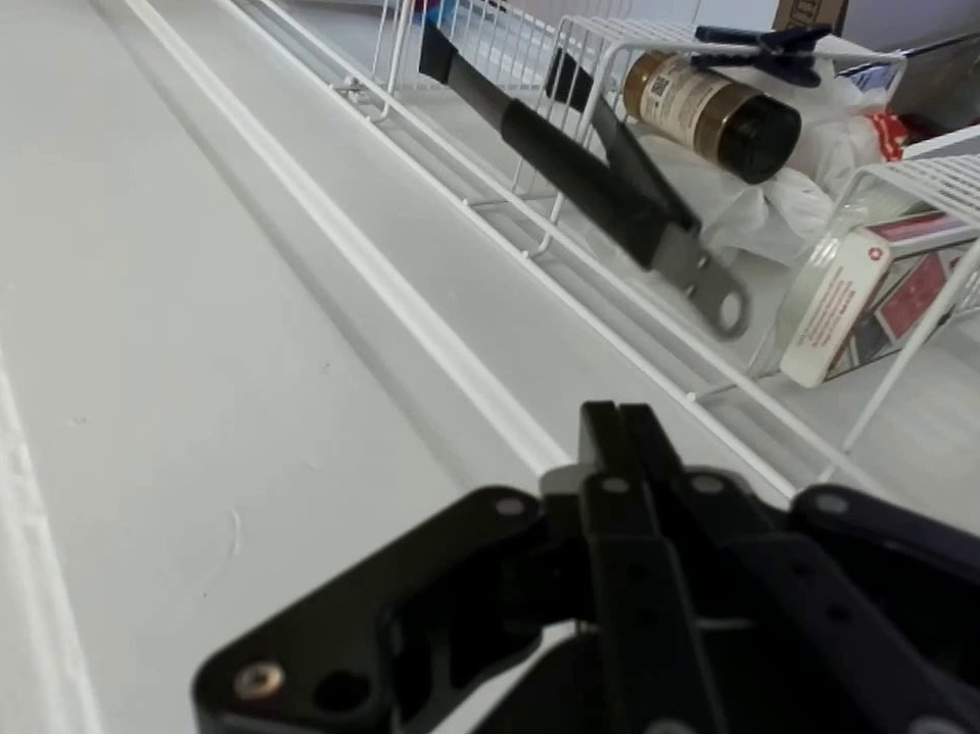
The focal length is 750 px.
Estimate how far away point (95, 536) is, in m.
0.240
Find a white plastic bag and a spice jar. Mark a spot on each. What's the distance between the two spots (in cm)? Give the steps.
White plastic bag: at (756, 193), depth ≈ 42.7 cm
Spice jar: at (694, 106), depth ≈ 41.9 cm
Gap in the image plane ≈ 6.0 cm
Depth gap = 42.7 − 41.9 = 0.8 cm
Straight-line distance = √(gap in the image plane² + depth gap²) = √(6.0² + 0.8²) = 6.1 cm
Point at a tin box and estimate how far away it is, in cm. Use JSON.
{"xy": [848, 304], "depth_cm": 28.2}
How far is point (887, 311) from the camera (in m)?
0.298
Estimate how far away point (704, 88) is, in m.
0.418
